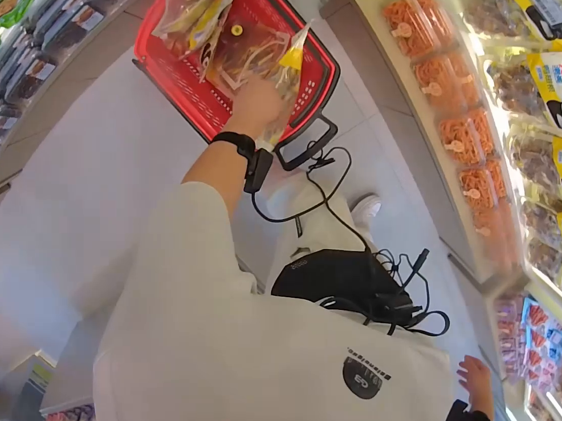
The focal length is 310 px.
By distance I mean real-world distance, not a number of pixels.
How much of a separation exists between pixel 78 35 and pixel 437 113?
3.243ft

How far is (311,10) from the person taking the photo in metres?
1.01

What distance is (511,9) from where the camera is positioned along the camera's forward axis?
0.39 m

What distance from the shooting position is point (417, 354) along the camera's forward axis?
283 mm

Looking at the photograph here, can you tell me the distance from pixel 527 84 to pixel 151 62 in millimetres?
909

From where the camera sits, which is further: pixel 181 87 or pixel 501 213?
pixel 501 213

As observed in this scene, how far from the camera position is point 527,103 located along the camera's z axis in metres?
0.52

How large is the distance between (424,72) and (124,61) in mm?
1182

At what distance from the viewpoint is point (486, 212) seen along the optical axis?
88.2 centimetres

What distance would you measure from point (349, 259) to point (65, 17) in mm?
826

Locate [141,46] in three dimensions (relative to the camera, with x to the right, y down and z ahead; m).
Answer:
(-0.359, -0.401, 0.649)

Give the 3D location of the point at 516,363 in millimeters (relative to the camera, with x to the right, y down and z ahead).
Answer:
(1492, 1044, 1423)

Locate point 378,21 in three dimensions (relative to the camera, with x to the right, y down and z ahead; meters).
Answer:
(0.240, -0.479, 0.662)

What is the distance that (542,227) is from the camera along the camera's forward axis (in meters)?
0.71

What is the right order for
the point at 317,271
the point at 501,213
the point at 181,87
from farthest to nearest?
1. the point at 501,213
2. the point at 181,87
3. the point at 317,271

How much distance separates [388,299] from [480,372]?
0.38 meters

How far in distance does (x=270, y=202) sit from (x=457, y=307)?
5.046ft

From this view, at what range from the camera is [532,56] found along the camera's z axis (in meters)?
0.43

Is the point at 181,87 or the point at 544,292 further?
the point at 544,292

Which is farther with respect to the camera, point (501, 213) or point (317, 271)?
point (501, 213)

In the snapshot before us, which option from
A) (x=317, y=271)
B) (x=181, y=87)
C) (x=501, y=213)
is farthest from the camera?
(x=501, y=213)

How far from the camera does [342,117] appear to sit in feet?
3.84

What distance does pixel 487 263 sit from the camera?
3.442ft
